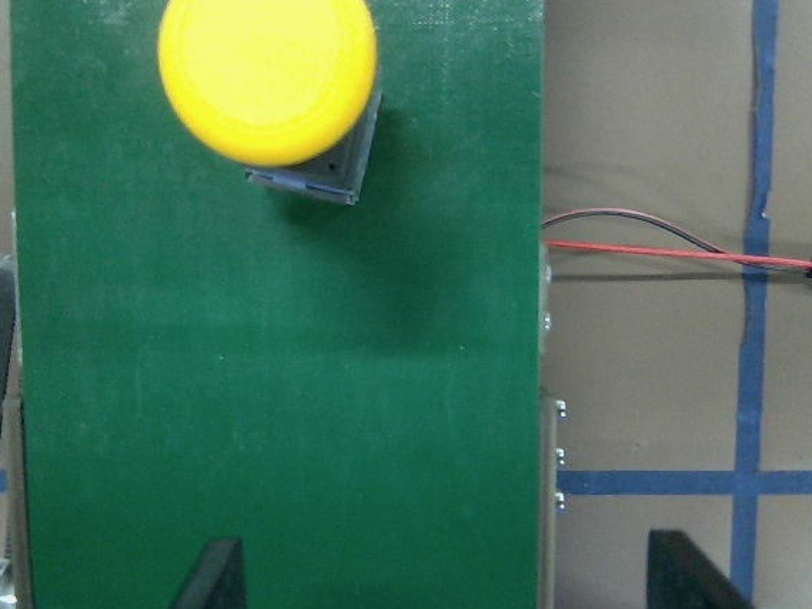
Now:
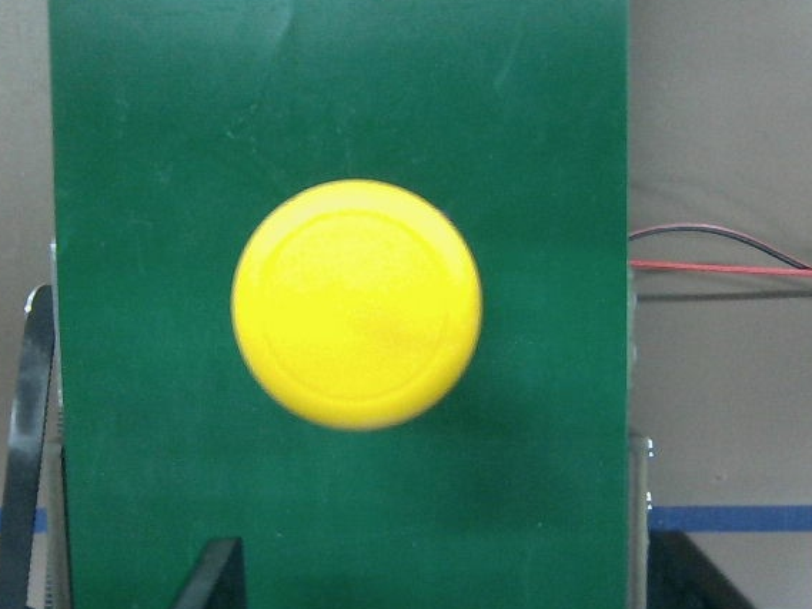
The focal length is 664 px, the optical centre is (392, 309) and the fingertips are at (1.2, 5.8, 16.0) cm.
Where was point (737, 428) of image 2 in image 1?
[653, 399]
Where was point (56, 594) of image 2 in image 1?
[15, 544]
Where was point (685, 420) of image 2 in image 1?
[604, 390]
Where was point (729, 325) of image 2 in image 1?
[646, 303]
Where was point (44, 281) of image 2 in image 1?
[7, 248]
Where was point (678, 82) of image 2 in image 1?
[604, 75]
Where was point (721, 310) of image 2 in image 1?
[638, 289]
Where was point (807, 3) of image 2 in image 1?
[724, 8]
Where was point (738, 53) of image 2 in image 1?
[660, 50]
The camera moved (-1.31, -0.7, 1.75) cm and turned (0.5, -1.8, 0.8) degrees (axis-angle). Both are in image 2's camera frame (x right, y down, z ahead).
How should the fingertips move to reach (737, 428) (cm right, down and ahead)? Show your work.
In image 1: (653, 399)
Lens distortion: small
Corrected for the turn = (653, 399) rotated by (-0.5, 1.8, -0.8) degrees = (679, 402)
Shift in x = 679 - 737 = -58 px
Pixels from centre = 679 - 392 = 287 px
Depth = (focal length * move right - pixels from centre * move ahead) / shift = (664 * (-1.31) - 287 * 1.75) / (-58) = (-869.84 - 502.25) / (-58) = -1372.09 / (-58) = 23.7 cm
Right of the camera = (x - centre x) * depth / focal length = (737 - 392) * 23.7 / 664 = 12.3 cm
Down from the camera = (y - centre y) * depth / focal length = (428 - 309) * 23.7 / 664 = 4.2 cm
From the fingertips = (right, down, depth) - fingertips = (12.3, 4.2, 23.7) - (1.2, 5.8, 16.0) = (11.1, -1.6, 7.7) cm
Between the fingers? no
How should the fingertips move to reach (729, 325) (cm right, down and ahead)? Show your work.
In image 1: (646, 303)
Lens distortion: small
Corrected for the turn = (646, 303) rotated by (-0.5, 1.8, -0.8) degrees = (670, 305)
Shift in x = 670 - 729 = -59 px
Pixels from centre = 670 - 392 = 278 px
Depth = (focal length * move right - pixels from centre * move ahead) / shift = (664 * (-1.31) - 278 * 1.75) / (-59) = (-869.84 - 486.5) / (-59) = -1356.34 / (-59) = 23.0 cm
Right of the camera = (x - centre x) * depth / focal length = (729 - 392) * 23.0 / 664 = 11.7 cm
Down from the camera = (y - centre y) * depth / focal length = (325 - 309) * 23.0 / 664 = 0.6 cm
From the fingertips = (right, down, depth) - fingertips = (11.7, 0.6, 23.0) - (1.2, 5.8, 16.0) = (10.5, -5.2, 7.0) cm
Between the fingers? no
